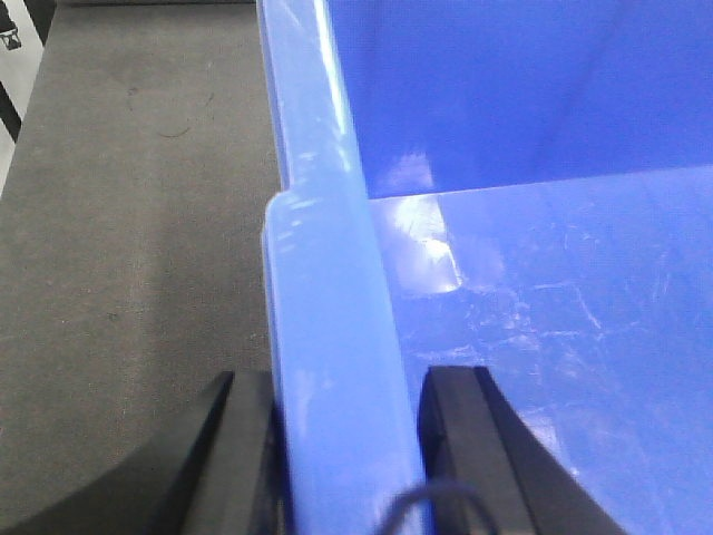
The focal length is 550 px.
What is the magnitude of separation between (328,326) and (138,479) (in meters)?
0.038

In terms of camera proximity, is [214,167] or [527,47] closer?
[527,47]

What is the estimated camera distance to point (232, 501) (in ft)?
0.240

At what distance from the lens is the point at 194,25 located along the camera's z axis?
792 mm

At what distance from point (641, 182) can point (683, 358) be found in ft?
0.373

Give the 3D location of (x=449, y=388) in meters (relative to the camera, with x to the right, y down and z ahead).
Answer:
(0.018, 0.025, 0.095)

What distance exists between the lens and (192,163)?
25.18 inches

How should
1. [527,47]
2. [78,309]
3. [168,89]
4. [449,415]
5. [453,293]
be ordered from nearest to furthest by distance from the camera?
[449,415] < [527,47] < [453,293] < [78,309] < [168,89]

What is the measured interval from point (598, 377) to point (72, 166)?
601 millimetres

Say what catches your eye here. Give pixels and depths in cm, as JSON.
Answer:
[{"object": "blue bin", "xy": [557, 124], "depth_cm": 29.9}]

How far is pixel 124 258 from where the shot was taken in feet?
1.861

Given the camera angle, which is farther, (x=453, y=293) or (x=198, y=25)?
(x=198, y=25)

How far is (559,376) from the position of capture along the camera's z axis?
274 mm

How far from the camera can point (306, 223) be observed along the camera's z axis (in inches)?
4.33

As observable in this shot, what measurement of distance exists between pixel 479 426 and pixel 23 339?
1.715ft

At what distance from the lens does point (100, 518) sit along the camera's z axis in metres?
0.063

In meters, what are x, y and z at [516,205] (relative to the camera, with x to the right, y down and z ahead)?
(0.104, -0.023, 0.333)

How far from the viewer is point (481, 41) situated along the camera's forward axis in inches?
9.20
